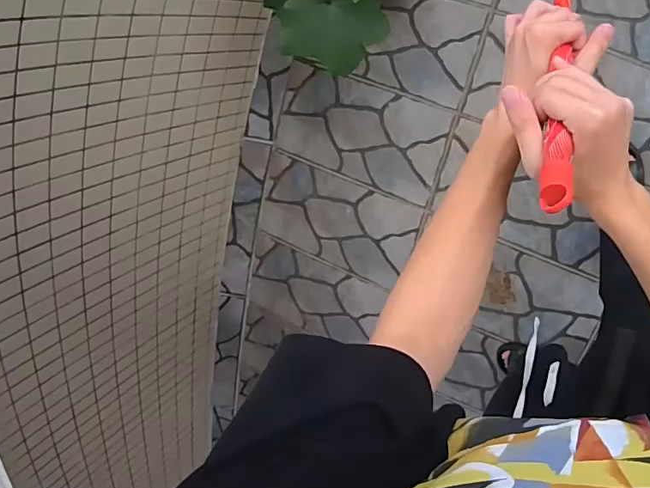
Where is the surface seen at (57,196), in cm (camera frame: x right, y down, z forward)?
(-60.9, -9.1, 107.8)

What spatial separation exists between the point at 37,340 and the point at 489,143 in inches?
46.56

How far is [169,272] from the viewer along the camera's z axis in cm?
159.1

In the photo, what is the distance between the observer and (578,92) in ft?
1.14

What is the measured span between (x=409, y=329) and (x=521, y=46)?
277 millimetres

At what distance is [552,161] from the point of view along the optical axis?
13.09 inches

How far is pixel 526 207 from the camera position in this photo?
135.2 centimetres

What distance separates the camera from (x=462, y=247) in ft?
1.41

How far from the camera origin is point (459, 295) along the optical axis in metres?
0.42

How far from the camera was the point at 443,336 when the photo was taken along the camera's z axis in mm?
417

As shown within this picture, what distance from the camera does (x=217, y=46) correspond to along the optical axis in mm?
1351

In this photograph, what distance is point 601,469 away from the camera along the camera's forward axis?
0.897ft

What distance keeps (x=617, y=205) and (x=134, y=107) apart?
1120 mm

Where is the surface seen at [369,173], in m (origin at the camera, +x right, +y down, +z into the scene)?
(0.132, -0.208, 1.561)

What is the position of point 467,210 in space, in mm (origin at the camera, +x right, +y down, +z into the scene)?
(121, -29, 438)
